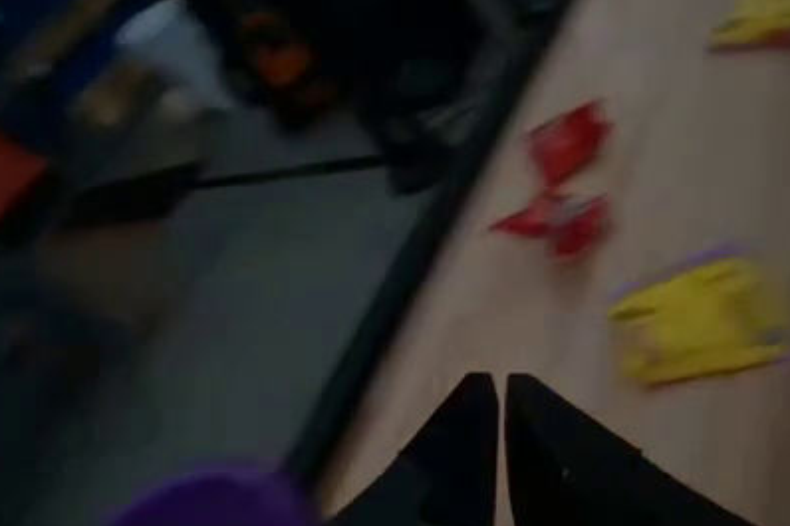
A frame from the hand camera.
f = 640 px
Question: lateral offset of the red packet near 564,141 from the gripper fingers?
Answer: 6.9 cm right or so.

